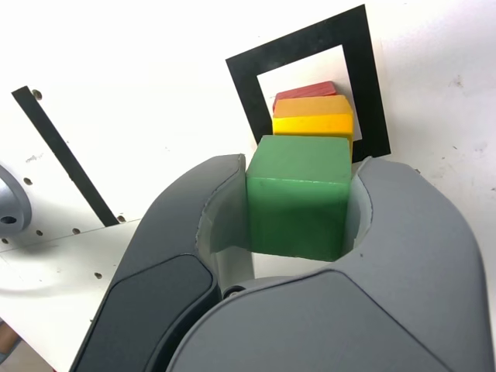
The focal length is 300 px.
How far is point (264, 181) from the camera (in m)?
0.11
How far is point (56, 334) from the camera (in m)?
0.45
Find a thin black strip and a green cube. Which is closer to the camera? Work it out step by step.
Thin black strip: at (23, 96), depth ~ 26.2 cm
Green cube: at (298, 176), depth ~ 10.7 cm
Depths: 10.7 < 26.2
Closer: green cube
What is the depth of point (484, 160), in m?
0.22
